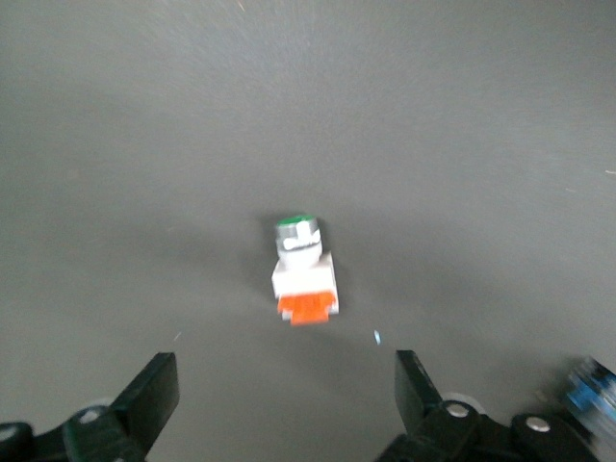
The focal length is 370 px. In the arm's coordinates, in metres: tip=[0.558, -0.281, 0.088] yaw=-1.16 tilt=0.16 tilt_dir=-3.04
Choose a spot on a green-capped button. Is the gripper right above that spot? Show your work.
Green-capped button: at (305, 269)
Spot straight below the gripper: (300, 307)
Offset right in the image: about 0.004 m
Offset up in the image: about 0.024 m
Image right, in the arm's axes = (cos(yaw), sin(yaw)) = (cos(-1.16), sin(-1.16)) = (0.399, -0.917)
Image up, in the arm's axes = (-sin(yaw), cos(yaw)) = (0.917, 0.399)
Move = offset right * image right + offset up * image up = 0.004 * (0.399, -0.917) + 0.024 * (0.917, 0.399) = (0.024, 0.006) m
New position = tip + move = (0.558, -0.281) + (0.024, 0.006) = (0.582, -0.275) m
Length of the move = sqrt(0.024^2 + 0.006^2) = 0.025 m
Lined up (within 0.02 m)? 0.025 >= 0.02, so no
